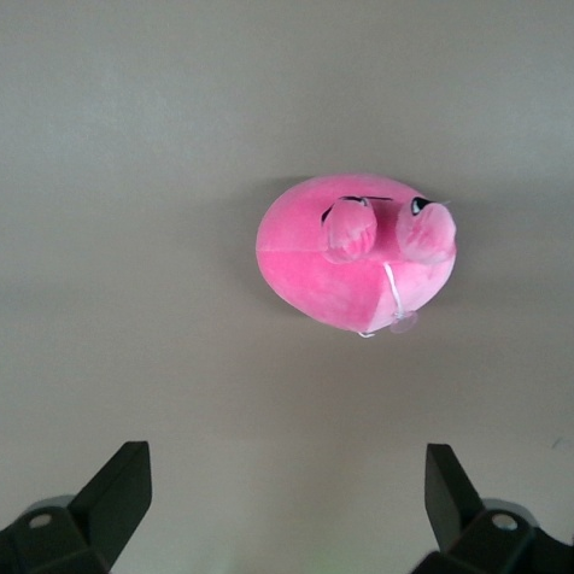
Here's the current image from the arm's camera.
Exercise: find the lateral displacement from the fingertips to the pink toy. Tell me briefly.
Best guess: 0.039 m right.
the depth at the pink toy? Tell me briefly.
Looks like 0.335 m.
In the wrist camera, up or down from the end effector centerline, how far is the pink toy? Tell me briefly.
Moving 0.079 m up aligns it.
